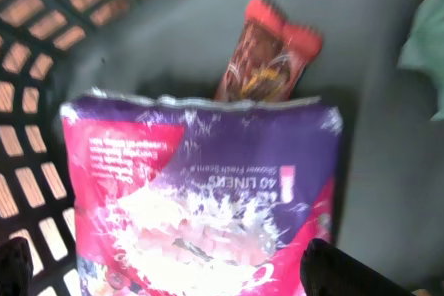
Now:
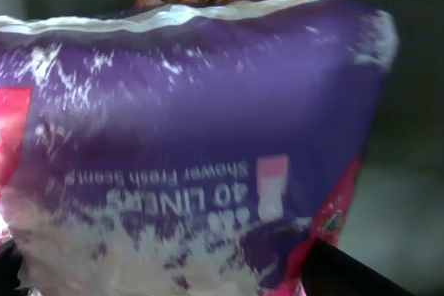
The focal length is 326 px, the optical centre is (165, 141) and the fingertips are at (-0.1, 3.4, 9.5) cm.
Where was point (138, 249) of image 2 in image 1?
[220, 207]
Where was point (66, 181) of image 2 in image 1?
[191, 169]
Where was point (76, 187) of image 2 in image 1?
[195, 173]
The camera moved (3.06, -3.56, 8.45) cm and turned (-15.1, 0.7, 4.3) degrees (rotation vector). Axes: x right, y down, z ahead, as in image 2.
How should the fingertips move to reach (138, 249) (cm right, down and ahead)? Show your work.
Same point in image 1: (220, 207)
Lens distortion: small
Corrected for the turn = (220, 207) rotated by (15.1, -0.7, -4.3) degrees = (217, 116)
Parallax in y = 116 − 249 = -133 px
Pixels from centre = 116 − 141 = -25 px
Depth = (focal length × move down − pixels from centre × move ahead) / parallax = (326 × (-3.56) − (-25) × 8.45) / (-133) = (-1160.56 − (-211.25)) / (-133) = -949.31 / (-133) = 7.1 cm
Right of the camera = (x − centre x) × depth / focal length = (138 − 165) × 7.1 / 326 = -0.6 cm
Down from the camera = (y − centre y) × depth / focal length = (249 − 141) × 7.1 / 326 = 2.4 cm
From the fingertips = (right, down, depth) − fingertips = (-0.6, 2.4, 7.1) − (-0.1, 3.4, 9.5) = (-0.5, -1.0, -2.4) cm
Between the fingers? no
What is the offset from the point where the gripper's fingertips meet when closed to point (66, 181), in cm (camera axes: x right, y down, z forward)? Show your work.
Same point in image 1: (191, 169)
Lens distortion: small
Corrected for the turn = (191, 169) rotated by (15.1, -0.7, -4.3) degrees = (186, 81)
Parallax in x = 186 − 66 = 120 px
Pixels from centre = 186 − 165 = 21 px
Depth = (focal length × move right − pixels from centre × move ahead) / parallax = (326 × 3.06 − 21 × 8.45) / 120 = (997.56 − 177.45) / 120 = 820.11 / 120 = 6.8 cm
Right of the camera = (x − centre x) × depth / focal length = (66 − 165) × 6.8 / 326 = -2.1 cm
Down from the camera = (y − centre y) × depth / focal length = (181 − 141) × 6.8 / 326 = 0.8 cm
From the fingertips = (right, down, depth) − fingertips = (-2.1, 0.8, 6.8) − (-0.1, 3.4, 9.5) = (-2.0, -2.6, -2.7) cm
Between the fingers? no
